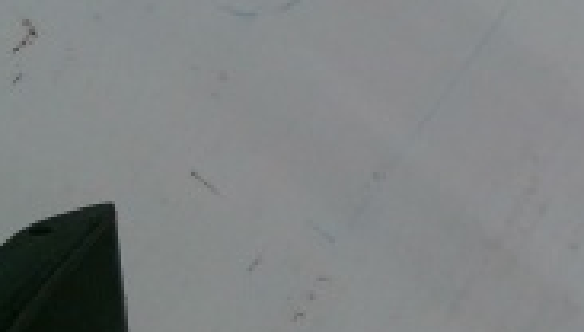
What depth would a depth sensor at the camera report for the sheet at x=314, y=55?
It's roughly 29.7 cm from the lens.
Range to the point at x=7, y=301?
Roughly 7.2 cm.
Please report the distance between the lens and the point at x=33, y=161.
Estimated at 29.6 cm.
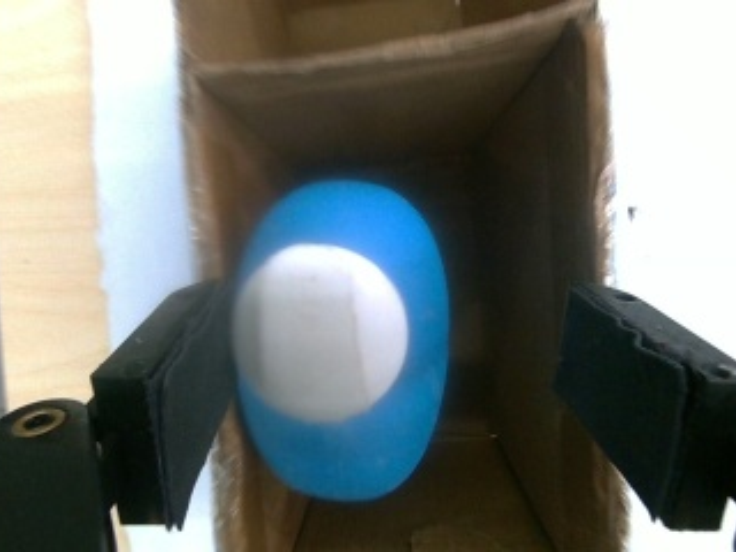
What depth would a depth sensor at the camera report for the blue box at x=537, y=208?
It's roughly 15.8 cm from the lens.
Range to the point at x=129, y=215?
Roughly 29.8 cm.
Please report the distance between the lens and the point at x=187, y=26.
Estimated at 12.1 cm.
